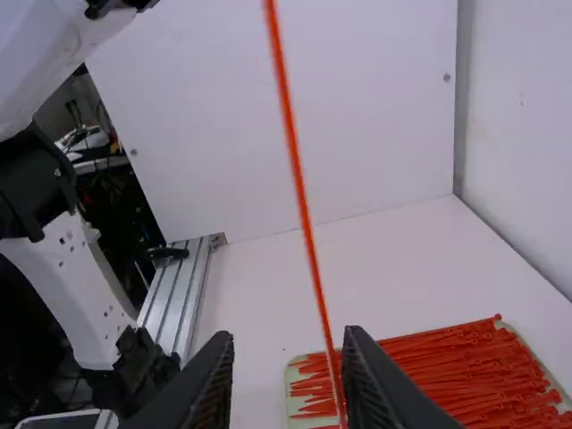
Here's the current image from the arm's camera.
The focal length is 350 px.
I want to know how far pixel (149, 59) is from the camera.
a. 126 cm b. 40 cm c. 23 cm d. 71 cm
d
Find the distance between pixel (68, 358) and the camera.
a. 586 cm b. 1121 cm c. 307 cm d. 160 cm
d
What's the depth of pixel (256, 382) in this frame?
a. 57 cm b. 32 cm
a
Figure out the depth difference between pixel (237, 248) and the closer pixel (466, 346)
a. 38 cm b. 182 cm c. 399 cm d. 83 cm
a
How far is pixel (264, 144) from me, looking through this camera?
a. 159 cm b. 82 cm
b
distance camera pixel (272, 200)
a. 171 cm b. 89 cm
b
